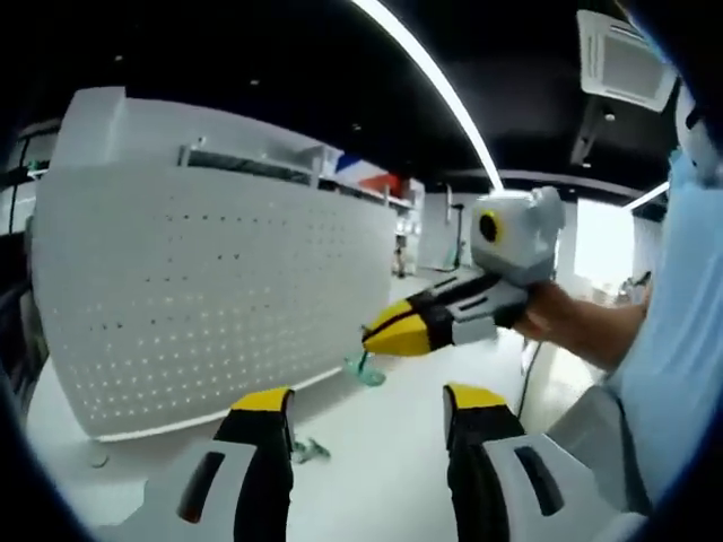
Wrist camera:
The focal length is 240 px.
Question: The white table at [373, 463] is less than 50 centimeters from camera, true?
Answer: Yes.

Question: How far does the camera sit from the white perforated mounting plate at [215, 305], in cm? Reply in plain English.
Answer: The distance between the lens and the white perforated mounting plate at [215, 305] is 28.1 centimeters.

Question: Can you tell me which is farther away, the spot at [505, 95] or the spot at [532, 224]? Reply in plain English.
Answer: When the spot at [505, 95] and the spot at [532, 224] are compared by camera distance, the farther is the spot at [505, 95].

Question: Is the spot at [172, 322] nearer the camera than the spot at [477, 137], or is it the reverse? Reply in plain English.
Answer: In the comparison between the spot at [172, 322] and the spot at [477, 137], the closer to the camera is the spot at [172, 322].

Question: Tell me the distance from the viewpoint to the spot at [244, 431]. In cm, please. Reply in plain English.
Answer: The estimated depth of the spot at [244, 431] from the camera is 6.7 centimeters.

Question: Compare the depth of the spot at [478, 88] and the spot at [276, 452]; which is closer to the camera? Reply in plain English.
Answer: Looking at the spot at [478, 88] and the spot at [276, 452], what sits nearer the lens is the spot at [276, 452].

